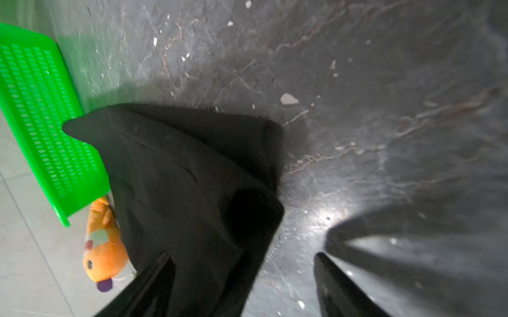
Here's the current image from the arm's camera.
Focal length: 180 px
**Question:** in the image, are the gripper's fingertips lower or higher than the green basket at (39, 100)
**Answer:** The gripper's fingertips are lower in the image.

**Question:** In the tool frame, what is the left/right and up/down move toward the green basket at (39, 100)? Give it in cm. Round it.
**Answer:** It's 35 cm to the left and 4 cm up.

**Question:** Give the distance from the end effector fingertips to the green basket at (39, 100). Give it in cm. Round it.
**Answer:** That's about 43 cm.

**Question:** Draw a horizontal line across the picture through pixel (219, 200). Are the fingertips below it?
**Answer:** Yes.

